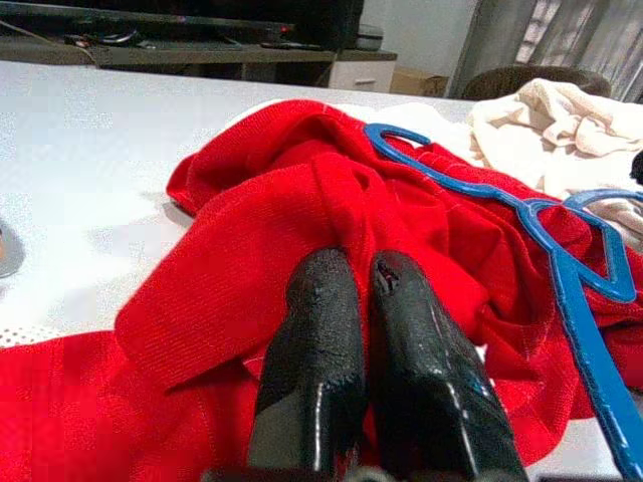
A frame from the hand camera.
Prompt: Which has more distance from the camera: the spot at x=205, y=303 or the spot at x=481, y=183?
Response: The spot at x=481, y=183

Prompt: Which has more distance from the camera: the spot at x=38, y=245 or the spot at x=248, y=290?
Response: The spot at x=38, y=245

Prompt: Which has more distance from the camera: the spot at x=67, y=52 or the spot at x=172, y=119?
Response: The spot at x=67, y=52

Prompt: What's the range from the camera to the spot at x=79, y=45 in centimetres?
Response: 106.8 centimeters

